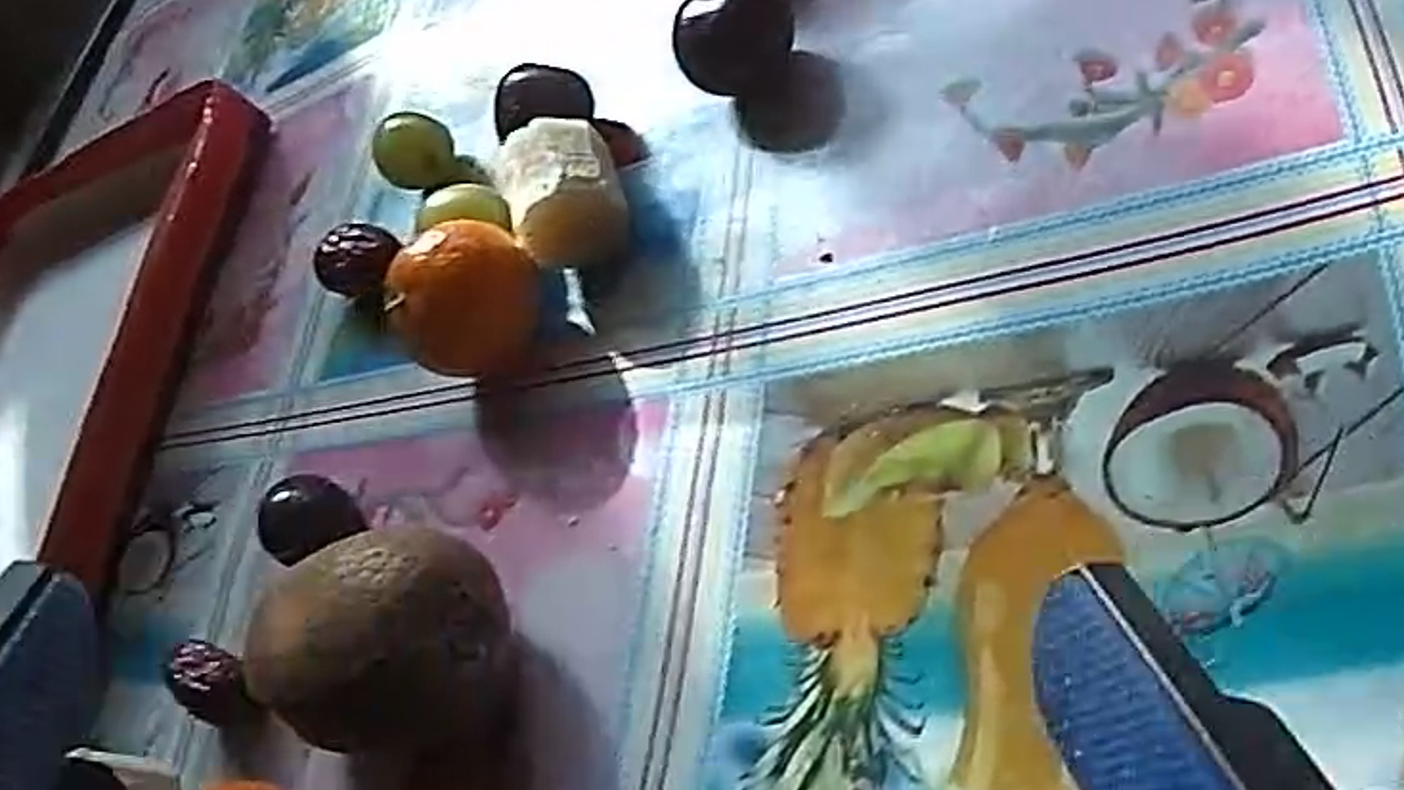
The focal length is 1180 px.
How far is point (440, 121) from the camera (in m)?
0.366
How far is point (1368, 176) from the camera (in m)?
0.171
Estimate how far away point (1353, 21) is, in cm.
18.7
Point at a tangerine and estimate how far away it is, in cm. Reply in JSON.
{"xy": [460, 297], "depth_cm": 26.6}
